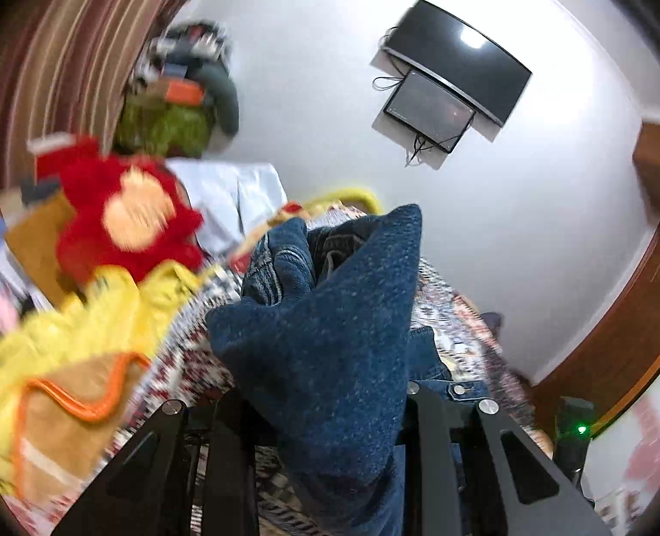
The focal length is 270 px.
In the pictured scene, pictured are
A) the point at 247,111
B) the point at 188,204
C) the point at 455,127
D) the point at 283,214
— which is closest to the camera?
the point at 188,204

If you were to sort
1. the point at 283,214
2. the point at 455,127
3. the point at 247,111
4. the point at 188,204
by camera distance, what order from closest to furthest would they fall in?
the point at 188,204 → the point at 283,214 → the point at 455,127 → the point at 247,111

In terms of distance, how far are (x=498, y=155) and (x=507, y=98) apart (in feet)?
1.118

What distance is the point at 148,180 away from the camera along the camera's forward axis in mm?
368

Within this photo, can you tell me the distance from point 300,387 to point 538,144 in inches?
66.91

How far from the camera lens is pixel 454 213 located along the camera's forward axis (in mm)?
1342

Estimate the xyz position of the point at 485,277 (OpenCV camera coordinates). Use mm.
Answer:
(975, 56, 1457)

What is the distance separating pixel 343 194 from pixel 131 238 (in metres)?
1.198

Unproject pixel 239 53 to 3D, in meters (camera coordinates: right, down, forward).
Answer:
(-0.540, -1.288, 1.126)

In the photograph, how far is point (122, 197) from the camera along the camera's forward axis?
318 millimetres

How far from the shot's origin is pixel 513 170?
114.4 cm

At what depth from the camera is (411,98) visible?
106.4cm

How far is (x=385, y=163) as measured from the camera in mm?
1310

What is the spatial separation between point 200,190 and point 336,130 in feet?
3.099

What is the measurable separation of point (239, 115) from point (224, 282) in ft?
4.624

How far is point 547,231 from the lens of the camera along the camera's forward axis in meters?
1.226

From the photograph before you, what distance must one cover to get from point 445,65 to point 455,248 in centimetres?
103.3

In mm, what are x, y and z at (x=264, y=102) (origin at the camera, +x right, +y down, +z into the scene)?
(-373, -941, 1264)

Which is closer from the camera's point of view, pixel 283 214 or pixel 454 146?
pixel 283 214

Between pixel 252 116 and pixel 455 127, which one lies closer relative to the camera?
pixel 455 127

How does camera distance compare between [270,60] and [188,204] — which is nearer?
[188,204]

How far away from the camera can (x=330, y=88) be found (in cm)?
117.9

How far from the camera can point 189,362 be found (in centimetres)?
21.6
